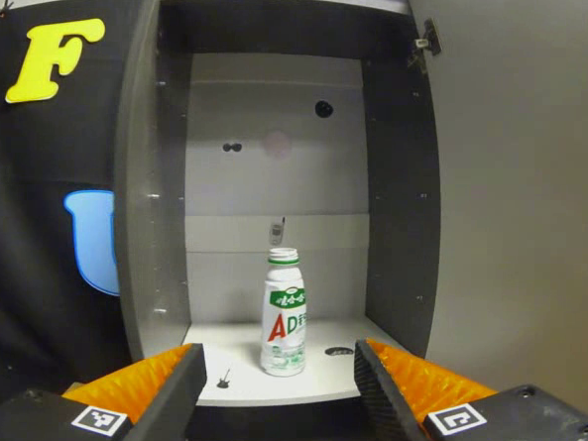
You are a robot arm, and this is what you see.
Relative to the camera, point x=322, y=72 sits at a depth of 59cm.
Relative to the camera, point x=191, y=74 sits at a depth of 54cm.
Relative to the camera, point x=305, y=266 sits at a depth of 60cm.
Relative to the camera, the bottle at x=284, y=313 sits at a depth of 38cm.
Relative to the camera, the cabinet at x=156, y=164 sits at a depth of 36cm.
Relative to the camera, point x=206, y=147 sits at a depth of 55cm.
